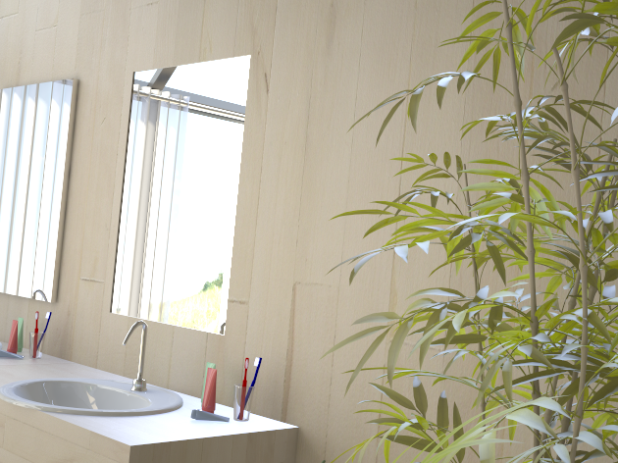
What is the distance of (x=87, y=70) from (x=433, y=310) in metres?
2.27

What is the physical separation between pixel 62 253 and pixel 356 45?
162 centimetres

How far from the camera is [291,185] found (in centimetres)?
250

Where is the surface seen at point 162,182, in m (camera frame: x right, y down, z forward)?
(-0.49, -0.16, 2.98)

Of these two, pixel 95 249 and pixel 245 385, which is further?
pixel 95 249

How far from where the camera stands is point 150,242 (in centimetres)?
299

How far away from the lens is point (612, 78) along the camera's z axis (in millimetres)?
1800

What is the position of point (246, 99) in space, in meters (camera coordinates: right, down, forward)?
(-0.19, -0.40, 2.68)

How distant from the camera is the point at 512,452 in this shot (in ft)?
6.24

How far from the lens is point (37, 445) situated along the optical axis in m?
2.34

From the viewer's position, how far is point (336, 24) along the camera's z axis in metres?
2.42

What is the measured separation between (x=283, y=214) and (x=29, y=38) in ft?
6.04

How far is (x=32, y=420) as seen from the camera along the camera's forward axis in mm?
2367

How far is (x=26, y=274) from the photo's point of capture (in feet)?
11.7

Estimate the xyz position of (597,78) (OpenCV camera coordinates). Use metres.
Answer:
(0.62, -0.33, 1.83)

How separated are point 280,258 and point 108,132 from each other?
1078 mm

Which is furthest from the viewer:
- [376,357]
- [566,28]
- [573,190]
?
[376,357]

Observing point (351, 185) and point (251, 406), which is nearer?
point (351, 185)

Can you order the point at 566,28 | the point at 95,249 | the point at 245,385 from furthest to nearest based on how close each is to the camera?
the point at 95,249, the point at 245,385, the point at 566,28

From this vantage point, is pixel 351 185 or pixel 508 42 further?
pixel 351 185

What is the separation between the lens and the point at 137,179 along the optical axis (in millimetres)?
3085

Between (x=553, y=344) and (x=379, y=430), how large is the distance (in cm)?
112

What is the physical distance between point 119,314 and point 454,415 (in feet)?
6.33
